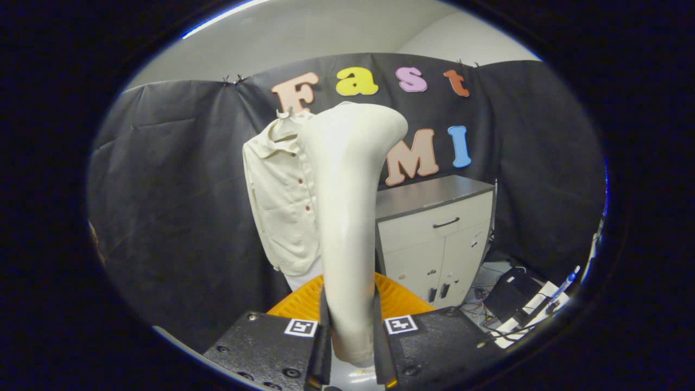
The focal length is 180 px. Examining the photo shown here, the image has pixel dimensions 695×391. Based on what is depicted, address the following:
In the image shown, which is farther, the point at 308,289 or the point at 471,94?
the point at 471,94

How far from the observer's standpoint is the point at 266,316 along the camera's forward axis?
61mm

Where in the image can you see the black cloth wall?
[174,206]

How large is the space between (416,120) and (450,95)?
182mm

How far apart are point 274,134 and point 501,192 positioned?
0.763 metres

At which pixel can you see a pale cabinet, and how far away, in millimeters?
[434,244], 279 millimeters

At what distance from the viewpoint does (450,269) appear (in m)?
0.309

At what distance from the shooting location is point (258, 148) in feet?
0.849

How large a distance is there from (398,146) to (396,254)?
293 mm

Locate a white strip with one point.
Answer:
(536, 299)

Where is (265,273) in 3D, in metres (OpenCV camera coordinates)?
(-0.187, 0.177, 0.326)

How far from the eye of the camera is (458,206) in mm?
257

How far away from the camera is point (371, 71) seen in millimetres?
342

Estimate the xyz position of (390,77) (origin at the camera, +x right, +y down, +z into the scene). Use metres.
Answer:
(0.104, -0.384, 0.351)

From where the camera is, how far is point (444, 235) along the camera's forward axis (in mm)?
274

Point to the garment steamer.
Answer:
(348, 218)

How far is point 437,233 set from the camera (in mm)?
271

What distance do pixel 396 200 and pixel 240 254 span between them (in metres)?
0.333

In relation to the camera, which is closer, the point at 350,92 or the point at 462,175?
the point at 350,92

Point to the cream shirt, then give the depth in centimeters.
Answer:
[279,201], 26.2 centimeters

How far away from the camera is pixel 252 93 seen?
34.2cm

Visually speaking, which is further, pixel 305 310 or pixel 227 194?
pixel 227 194
